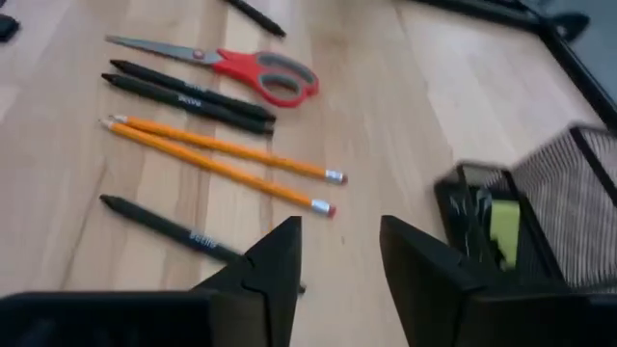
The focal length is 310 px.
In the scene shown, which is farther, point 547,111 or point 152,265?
point 547,111

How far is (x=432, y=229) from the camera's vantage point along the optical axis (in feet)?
0.868

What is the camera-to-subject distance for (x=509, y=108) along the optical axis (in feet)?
1.314

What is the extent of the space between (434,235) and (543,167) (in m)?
0.099

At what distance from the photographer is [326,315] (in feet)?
0.670

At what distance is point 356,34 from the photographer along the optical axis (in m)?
0.392

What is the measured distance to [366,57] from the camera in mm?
371

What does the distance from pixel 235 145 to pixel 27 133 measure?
0.459 ft

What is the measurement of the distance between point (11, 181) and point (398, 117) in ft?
1.048

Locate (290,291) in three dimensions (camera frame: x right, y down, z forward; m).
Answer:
(-0.005, 0.031, 0.082)

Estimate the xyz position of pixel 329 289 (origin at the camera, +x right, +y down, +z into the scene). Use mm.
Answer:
(13, 79, 214)

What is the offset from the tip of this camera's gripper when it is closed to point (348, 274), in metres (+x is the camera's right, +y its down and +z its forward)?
(0.017, 0.053, 0.115)

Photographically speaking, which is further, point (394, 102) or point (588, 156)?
point (394, 102)

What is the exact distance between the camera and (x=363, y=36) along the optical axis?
15.49 inches

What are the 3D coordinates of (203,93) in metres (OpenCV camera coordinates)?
(-0.089, -0.069, 0.262)

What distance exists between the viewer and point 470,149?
0.334 meters

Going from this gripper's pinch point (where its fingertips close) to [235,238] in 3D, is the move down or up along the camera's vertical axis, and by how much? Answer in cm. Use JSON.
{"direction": "down", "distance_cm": 2.5}

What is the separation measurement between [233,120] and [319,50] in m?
0.152

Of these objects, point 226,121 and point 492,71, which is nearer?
point 226,121

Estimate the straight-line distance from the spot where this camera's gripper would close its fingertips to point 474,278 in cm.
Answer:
5.3

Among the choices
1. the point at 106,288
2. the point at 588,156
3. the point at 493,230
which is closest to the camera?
the point at 106,288

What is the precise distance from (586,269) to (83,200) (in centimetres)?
33.9

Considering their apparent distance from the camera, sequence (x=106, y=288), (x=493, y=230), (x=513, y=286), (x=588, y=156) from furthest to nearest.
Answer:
(x=493, y=230)
(x=588, y=156)
(x=106, y=288)
(x=513, y=286)

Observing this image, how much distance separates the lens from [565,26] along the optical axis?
1.809ft

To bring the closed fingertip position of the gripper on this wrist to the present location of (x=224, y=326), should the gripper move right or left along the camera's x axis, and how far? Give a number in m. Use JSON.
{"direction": "left", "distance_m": 0.022}

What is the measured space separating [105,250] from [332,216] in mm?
153

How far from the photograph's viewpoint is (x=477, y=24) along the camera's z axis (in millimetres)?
511
